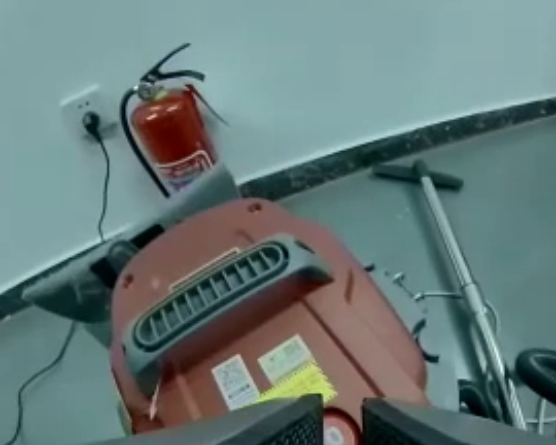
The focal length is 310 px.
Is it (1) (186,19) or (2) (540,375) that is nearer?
(2) (540,375)

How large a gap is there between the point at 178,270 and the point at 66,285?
0.560 ft

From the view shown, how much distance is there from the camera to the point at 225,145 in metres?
0.774

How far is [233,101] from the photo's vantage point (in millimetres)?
703

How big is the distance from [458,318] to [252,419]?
640mm

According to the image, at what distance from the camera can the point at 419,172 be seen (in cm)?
79.2

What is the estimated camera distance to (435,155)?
3.026 feet

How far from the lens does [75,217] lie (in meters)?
0.764

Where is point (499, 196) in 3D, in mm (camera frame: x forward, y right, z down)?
(756, 634, -84)

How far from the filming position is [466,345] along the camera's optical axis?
53.0cm

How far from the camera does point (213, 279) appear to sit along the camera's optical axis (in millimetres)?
184

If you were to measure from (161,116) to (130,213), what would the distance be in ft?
1.131

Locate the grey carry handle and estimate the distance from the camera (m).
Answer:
(221,293), 0.181 m

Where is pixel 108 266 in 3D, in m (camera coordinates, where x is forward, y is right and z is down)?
(0.312, -0.177, 0.044)

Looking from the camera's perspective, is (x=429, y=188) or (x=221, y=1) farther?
(x=429, y=188)

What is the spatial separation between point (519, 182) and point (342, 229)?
58.9cm

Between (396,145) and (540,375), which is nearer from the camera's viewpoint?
(540,375)

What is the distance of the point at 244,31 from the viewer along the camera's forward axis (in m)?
0.604
